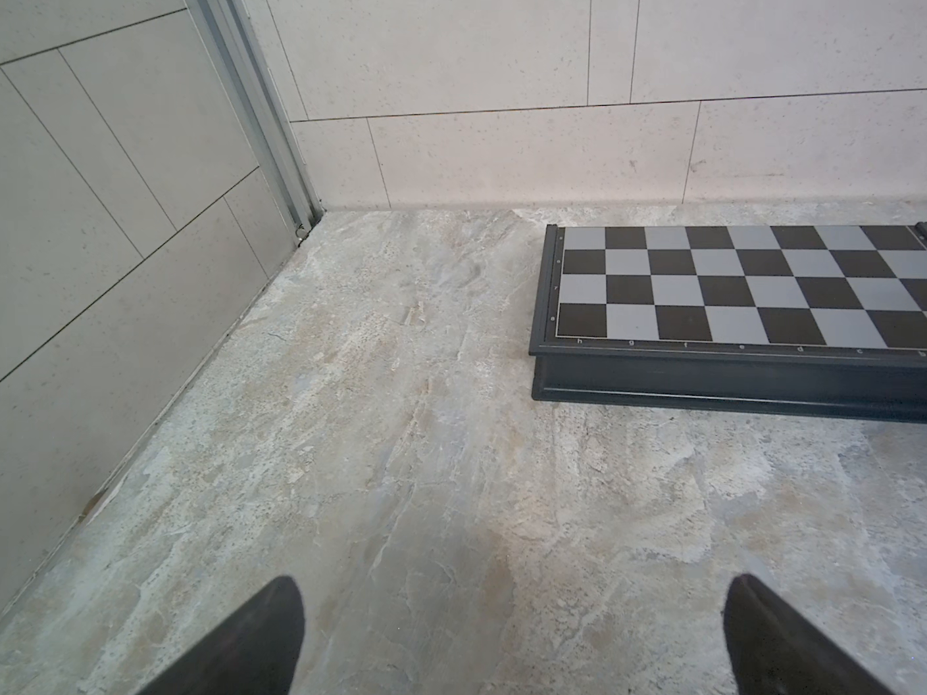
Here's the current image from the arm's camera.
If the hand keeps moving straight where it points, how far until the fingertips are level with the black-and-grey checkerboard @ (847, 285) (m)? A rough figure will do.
0.17 metres
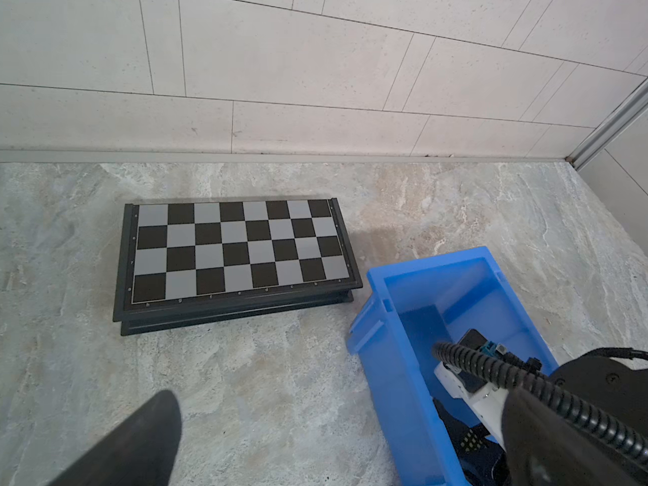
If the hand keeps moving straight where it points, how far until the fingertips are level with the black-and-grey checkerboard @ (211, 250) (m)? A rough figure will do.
0.24 metres
